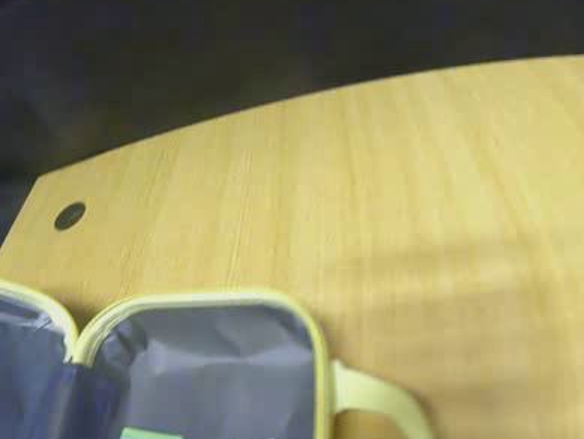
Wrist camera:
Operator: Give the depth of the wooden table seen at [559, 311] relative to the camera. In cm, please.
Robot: 34.0 centimetres.
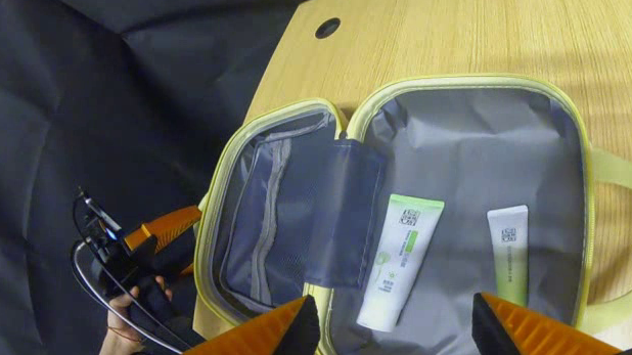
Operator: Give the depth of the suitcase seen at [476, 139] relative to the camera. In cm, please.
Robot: 29.8 centimetres.
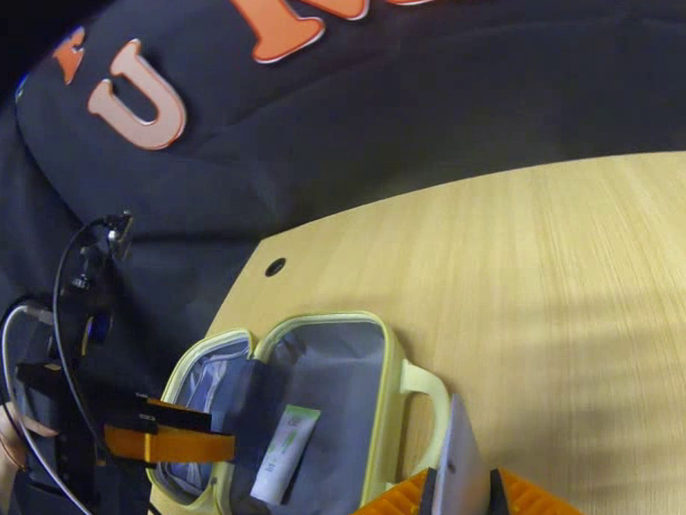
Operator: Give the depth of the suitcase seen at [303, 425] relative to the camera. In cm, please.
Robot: 39.1 centimetres.
